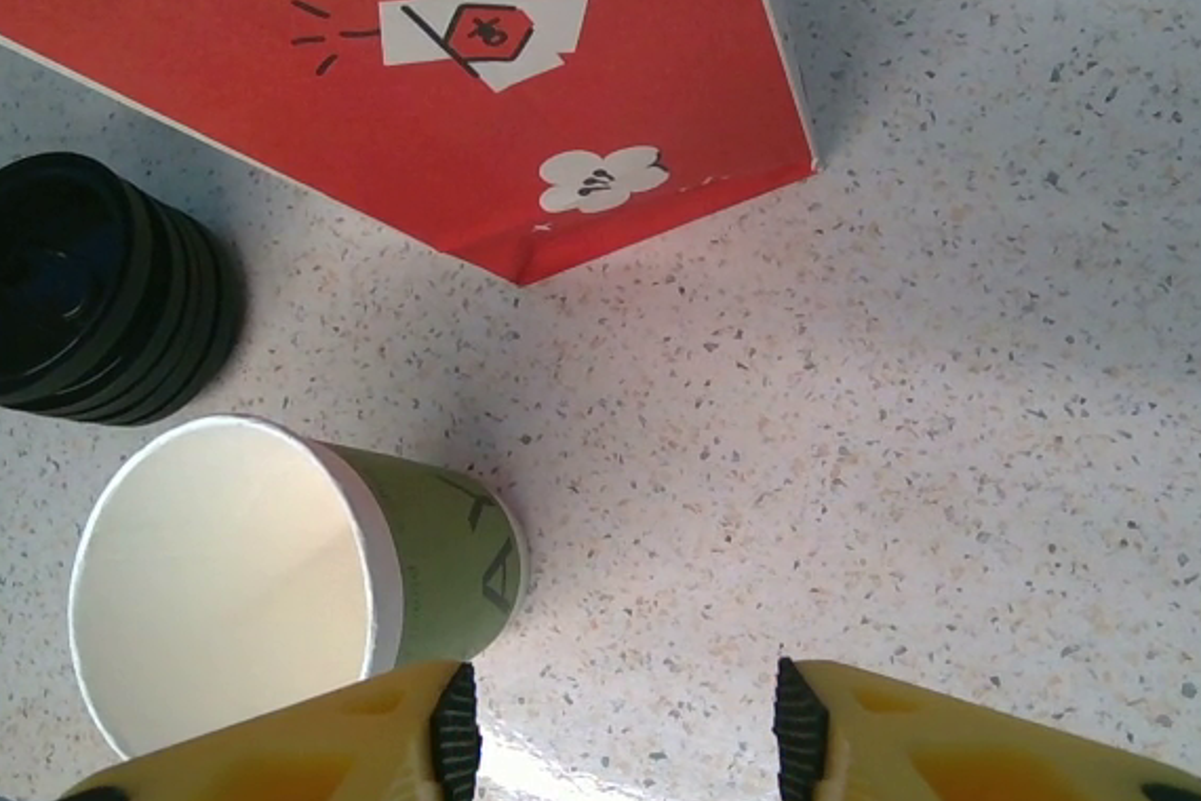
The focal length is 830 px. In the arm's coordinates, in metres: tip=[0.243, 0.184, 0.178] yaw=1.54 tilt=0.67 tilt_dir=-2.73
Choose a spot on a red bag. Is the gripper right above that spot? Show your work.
Red bag: pixel (420, 49)
Going straight down, the gripper lands at: (801, 578)
Offset right in the picture ~ -0.049 m
Offset up in the picture ~ 0.108 m
Picture right, in the arm's axes = (cos(yaw), sin(yaw)) = (cos(1.54), sin(1.54)) = (0.031, 1.000)
Picture up, in the arm's axes = (-sin(yaw), cos(yaw)) = (-1.000, 0.031)
Move = offset right * picture right + offset up * picture up = -0.049 * (0.031, 1.000) + 0.108 * (-1.000, 0.031) = (-0.110, -0.046) m
Goal = tip + move = (0.243, 0.184) + (-0.110, -0.046) = (0.133, 0.138) m
Length of the move = sqrt((-0.110)**2 + (-0.046)**2) = 0.119 m
Lined up (within 0.02 m)? 0.119 >= 0.02, so no
